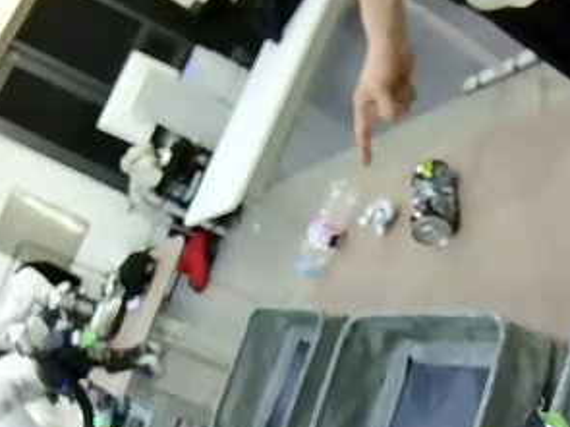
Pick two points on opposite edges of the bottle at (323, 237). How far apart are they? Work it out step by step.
Physical size ≈ 17.6 cm
Endpoints: (303, 275), (353, 184)
Size in the image = sqrt((353 - 303)^2 + (275 - 184)^2) = 104 px
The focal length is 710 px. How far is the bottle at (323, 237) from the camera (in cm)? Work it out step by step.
Depth = focal length * physical size / size in the image = 710 * 17.6 / 104 = 120.2 cm
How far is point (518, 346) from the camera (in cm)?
57.6
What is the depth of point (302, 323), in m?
1.09
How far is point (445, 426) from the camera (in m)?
0.71
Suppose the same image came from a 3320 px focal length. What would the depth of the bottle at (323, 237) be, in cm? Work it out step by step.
Depth = focal length * physical size / size in the image = 3320 * 17.6 / 104 = 561.8 cm
